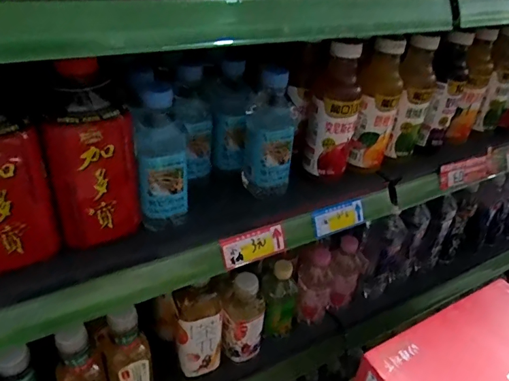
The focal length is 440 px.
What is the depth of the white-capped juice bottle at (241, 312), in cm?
73.3
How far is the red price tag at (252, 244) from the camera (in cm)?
55.1
